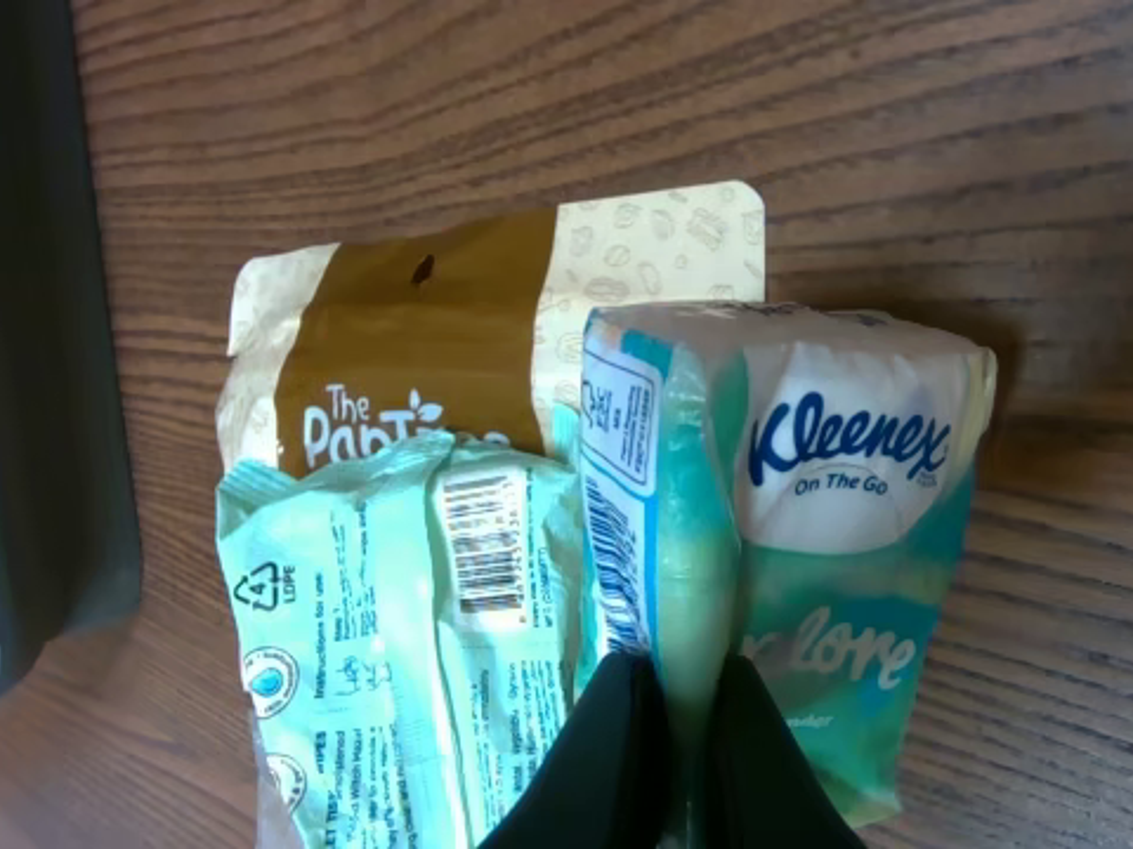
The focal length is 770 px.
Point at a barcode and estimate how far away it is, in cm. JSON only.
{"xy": [482, 498], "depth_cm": 13.8}
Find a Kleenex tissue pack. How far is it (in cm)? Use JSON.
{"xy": [787, 420], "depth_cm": 7.9}
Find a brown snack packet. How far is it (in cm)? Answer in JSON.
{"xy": [409, 333], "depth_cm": 16.1}
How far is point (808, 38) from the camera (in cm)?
12.4
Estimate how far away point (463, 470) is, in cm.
14.1
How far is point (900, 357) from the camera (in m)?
0.086
